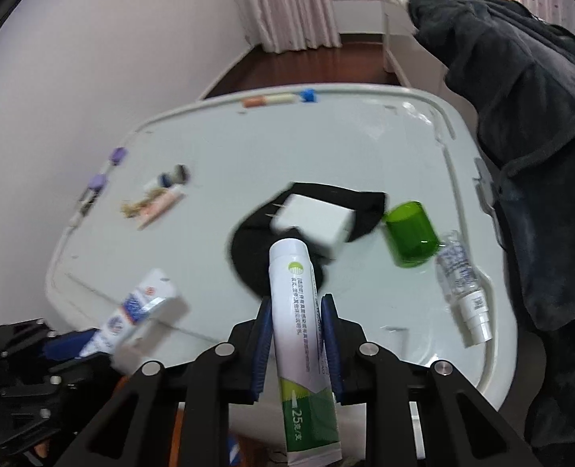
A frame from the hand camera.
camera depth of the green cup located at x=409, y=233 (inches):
6.7
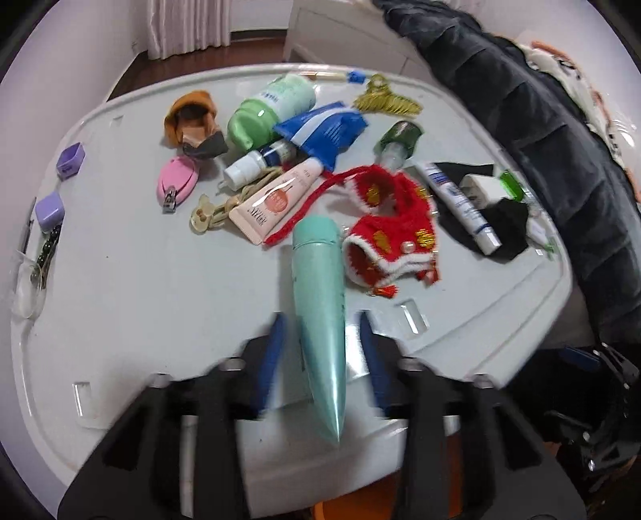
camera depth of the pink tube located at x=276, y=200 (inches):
6.3
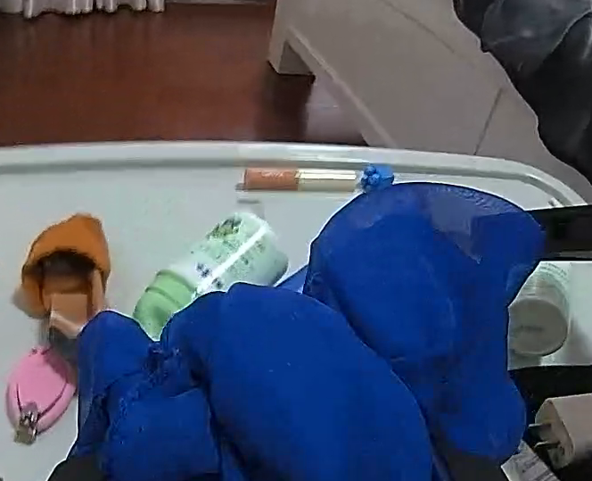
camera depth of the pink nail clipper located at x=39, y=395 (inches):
9.1
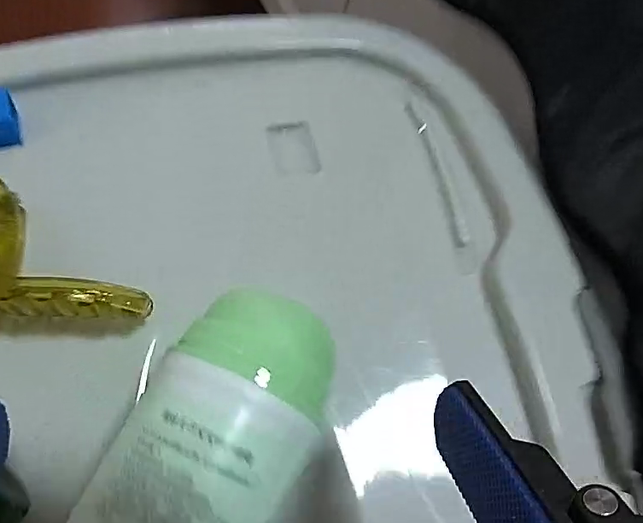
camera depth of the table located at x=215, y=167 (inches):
7.6
